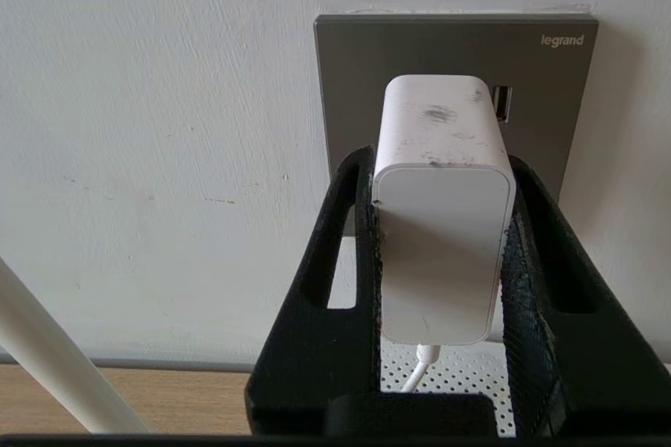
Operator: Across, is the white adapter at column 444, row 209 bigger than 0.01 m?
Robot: Yes.
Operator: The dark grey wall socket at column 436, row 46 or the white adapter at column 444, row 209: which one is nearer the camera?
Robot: The white adapter.
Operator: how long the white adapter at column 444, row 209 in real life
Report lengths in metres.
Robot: 0.073 m.
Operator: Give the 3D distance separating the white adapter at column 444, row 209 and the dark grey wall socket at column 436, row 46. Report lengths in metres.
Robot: 0.062 m.
